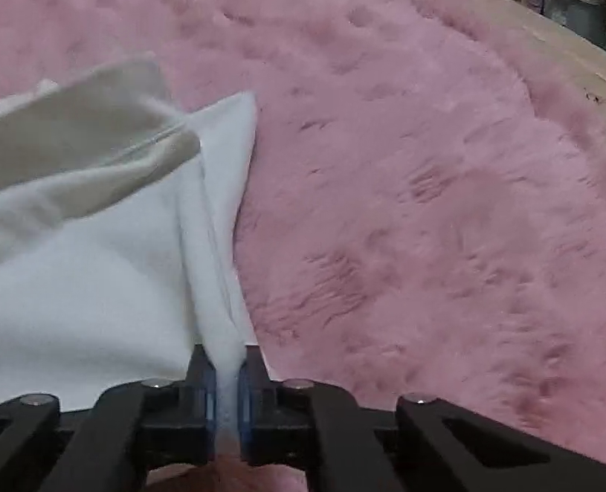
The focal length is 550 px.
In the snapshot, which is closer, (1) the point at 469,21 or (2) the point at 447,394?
(2) the point at 447,394

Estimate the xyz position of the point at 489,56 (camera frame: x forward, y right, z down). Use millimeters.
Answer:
(521, 194, -188)

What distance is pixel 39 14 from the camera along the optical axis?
623 mm

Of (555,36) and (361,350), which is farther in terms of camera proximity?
(555,36)

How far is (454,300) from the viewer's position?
222 mm

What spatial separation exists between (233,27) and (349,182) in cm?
33.0

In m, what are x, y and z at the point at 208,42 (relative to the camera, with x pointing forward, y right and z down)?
(0.522, -0.090, -0.202)

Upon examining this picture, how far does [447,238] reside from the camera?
0.255 metres

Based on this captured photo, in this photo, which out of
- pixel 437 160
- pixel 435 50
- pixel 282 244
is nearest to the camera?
pixel 282 244

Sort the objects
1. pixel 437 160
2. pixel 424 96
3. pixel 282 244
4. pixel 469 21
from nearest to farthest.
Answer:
pixel 282 244
pixel 437 160
pixel 424 96
pixel 469 21

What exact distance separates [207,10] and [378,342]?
0.511 metres

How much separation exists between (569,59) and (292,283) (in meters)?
0.733

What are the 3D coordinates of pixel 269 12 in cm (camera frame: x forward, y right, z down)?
(57.7, -3.1, -25.8)

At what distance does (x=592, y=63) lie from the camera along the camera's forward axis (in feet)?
2.459

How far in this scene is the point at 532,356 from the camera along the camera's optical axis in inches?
7.71

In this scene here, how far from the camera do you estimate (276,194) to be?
295 mm

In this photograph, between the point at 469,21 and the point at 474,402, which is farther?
the point at 469,21

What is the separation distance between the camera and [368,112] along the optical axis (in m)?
0.378

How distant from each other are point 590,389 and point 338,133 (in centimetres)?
22.7

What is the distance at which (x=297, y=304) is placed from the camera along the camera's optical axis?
0.226 metres

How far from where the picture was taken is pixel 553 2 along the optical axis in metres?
1.845

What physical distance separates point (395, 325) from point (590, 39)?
1.999m

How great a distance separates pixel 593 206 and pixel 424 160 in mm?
104
